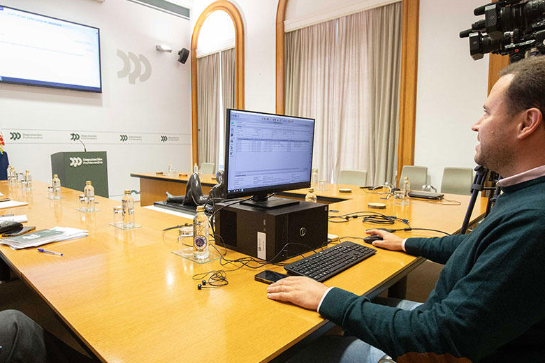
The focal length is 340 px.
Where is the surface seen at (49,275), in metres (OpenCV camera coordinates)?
(-0.74, 0.31, 1.13)

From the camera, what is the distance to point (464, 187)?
3632 millimetres

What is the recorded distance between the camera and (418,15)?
411 cm

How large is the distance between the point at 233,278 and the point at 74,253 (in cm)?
72

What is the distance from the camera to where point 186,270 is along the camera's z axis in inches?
46.4

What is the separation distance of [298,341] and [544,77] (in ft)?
2.62

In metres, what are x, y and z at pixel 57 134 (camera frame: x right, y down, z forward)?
(-3.49, -0.77, 5.53)

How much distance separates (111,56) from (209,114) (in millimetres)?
2058

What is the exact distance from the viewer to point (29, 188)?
3280 millimetres

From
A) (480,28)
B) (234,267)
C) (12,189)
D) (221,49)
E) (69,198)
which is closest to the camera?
(234,267)

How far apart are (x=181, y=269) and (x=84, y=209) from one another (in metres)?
1.44

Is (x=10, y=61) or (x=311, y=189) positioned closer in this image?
(x=311, y=189)

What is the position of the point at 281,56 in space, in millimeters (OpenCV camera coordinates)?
(141, -2056, 5579)

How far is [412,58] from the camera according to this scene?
13.7ft

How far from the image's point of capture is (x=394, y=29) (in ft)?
14.4

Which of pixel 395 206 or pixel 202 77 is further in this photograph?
pixel 202 77

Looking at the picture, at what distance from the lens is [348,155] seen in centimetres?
511

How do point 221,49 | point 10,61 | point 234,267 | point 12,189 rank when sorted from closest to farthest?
point 234,267 → point 12,189 → point 10,61 → point 221,49

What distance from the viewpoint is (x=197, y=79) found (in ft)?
23.7

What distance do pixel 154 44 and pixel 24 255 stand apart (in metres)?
6.32

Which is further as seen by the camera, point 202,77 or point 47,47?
point 202,77

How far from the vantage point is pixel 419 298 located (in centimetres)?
232

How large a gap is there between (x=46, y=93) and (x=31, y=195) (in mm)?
3253
